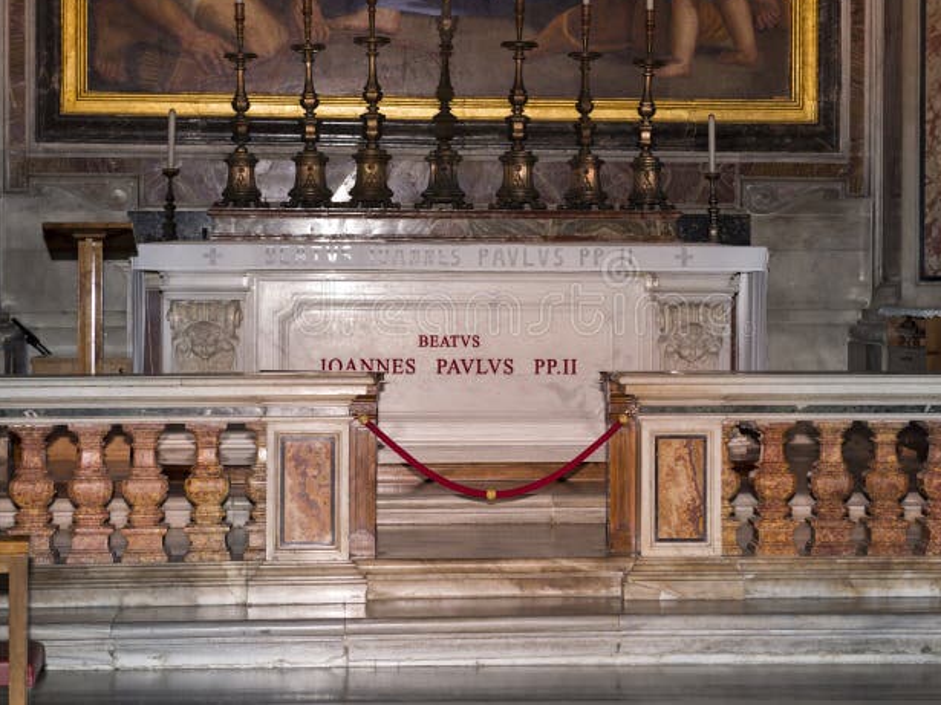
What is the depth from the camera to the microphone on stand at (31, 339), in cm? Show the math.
Edges: (11, 316), (46, 356)
True size parallel to the image plane ≈ 35.8 cm
Size in the image = √((46 - 11)² + (356 - 316)²) = 53 px
Focal length ≈ 1470 px
Depth = focal length · true size / size in the image = 1470 · 35.8 / 53 = 992.9 cm
